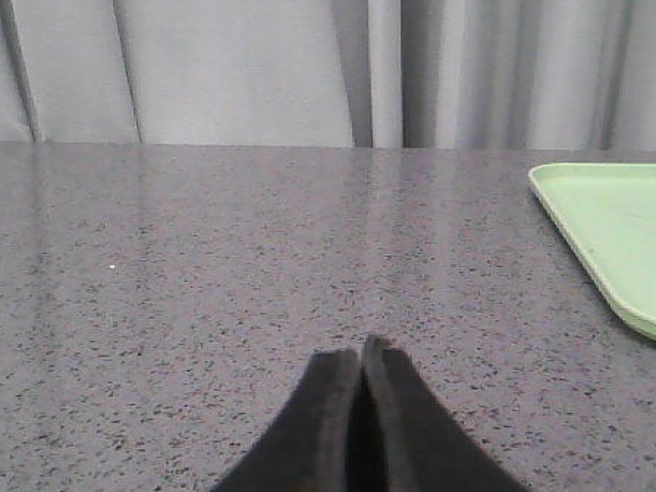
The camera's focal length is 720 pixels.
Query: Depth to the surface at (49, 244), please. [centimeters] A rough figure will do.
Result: It's roughly 44 cm from the lens.
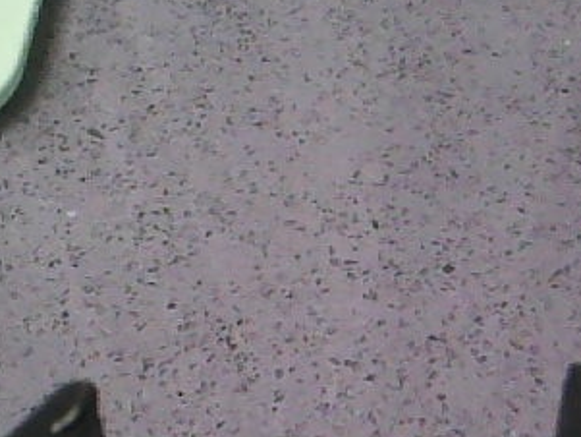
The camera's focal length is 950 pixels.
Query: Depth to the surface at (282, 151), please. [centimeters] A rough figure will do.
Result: It's roughly 31 cm from the lens.
